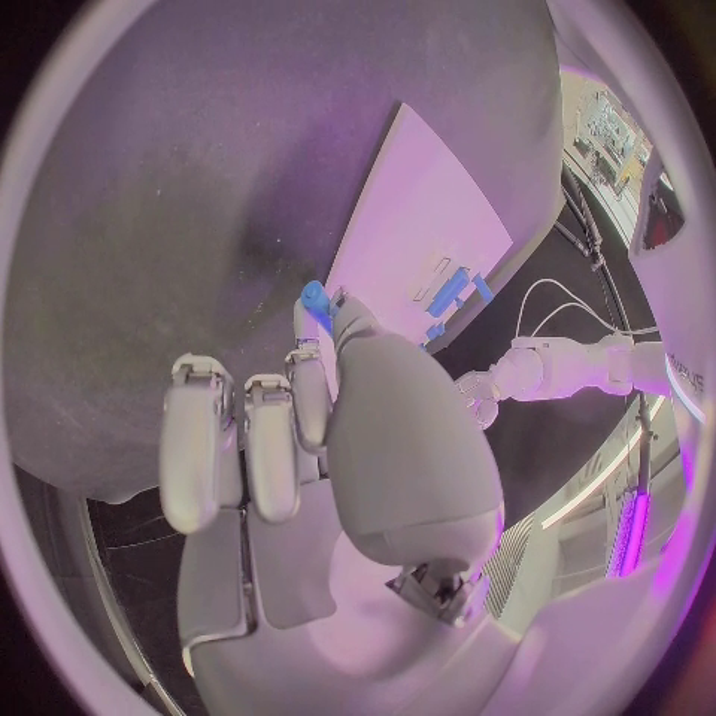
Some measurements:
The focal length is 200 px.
Which sits further from the lens, point (308, 231) or the board located at (425, 224)?
Answer:
the board located at (425, 224)
Camera distance of point (342, 154)? I need it in inches.
Answer:
3 inches
In terms of depth, which comes first from the camera: point (243, 191) or point (173, 343)?
Answer:
point (243, 191)
Is the camera more than 3 inches away from point (196, 308)? Write 1 for yes and 0 for no.
Answer:
1
Which of point (188, 281) and point (379, 223) is at the greater distance from the camera?
Answer:
point (379, 223)
